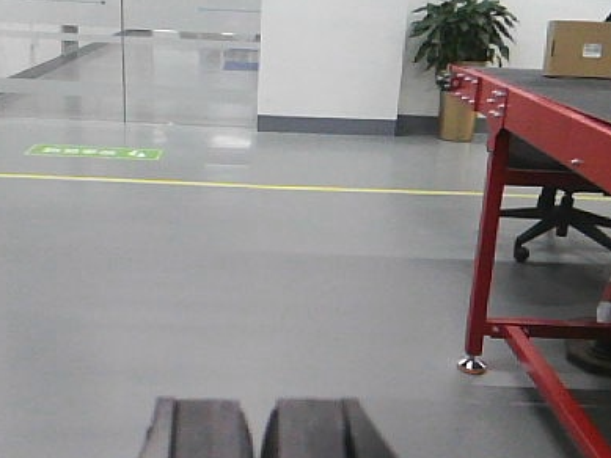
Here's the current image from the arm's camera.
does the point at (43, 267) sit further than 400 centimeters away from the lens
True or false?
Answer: False
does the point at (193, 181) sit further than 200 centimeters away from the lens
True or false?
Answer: True
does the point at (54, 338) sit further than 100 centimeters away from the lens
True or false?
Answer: True
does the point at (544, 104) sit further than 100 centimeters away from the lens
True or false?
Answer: True
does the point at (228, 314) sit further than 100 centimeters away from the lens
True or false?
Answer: True
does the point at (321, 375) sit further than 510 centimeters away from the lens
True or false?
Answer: False
